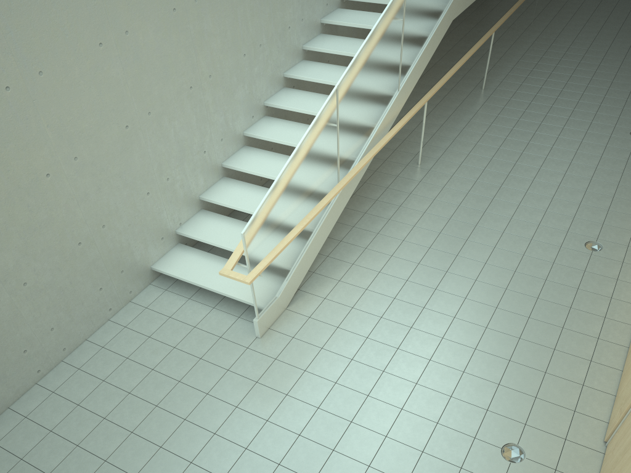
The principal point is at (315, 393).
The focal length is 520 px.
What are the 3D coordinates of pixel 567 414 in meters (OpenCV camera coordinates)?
(2.12, 0.18, 4.40)

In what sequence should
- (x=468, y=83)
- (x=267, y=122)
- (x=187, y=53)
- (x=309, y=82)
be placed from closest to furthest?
(x=187, y=53)
(x=267, y=122)
(x=309, y=82)
(x=468, y=83)

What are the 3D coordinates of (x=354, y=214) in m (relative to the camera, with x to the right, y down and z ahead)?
(0.47, -2.19, 6.43)

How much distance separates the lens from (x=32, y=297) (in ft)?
14.9

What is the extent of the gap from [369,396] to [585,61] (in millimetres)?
8436

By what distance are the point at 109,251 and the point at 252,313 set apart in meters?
1.49

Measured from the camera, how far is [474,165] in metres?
7.04

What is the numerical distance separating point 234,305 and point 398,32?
3.31 meters

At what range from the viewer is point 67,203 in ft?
14.8

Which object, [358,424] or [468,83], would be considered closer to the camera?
[358,424]

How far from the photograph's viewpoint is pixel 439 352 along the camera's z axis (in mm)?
4910

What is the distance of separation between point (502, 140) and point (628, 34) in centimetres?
502

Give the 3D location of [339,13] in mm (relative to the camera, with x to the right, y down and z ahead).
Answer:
(311, -4981, 6871)

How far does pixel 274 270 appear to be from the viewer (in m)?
4.95

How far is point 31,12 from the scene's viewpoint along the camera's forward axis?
3.72 metres

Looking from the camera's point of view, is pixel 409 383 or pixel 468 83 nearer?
pixel 409 383

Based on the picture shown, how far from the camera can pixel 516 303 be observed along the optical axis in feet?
17.3

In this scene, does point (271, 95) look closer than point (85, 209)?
No

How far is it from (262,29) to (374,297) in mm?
3348

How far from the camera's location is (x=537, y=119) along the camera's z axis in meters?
7.80

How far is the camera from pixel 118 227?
5.10m

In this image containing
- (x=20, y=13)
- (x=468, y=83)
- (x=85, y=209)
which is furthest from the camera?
(x=468, y=83)

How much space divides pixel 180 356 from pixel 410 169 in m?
4.22
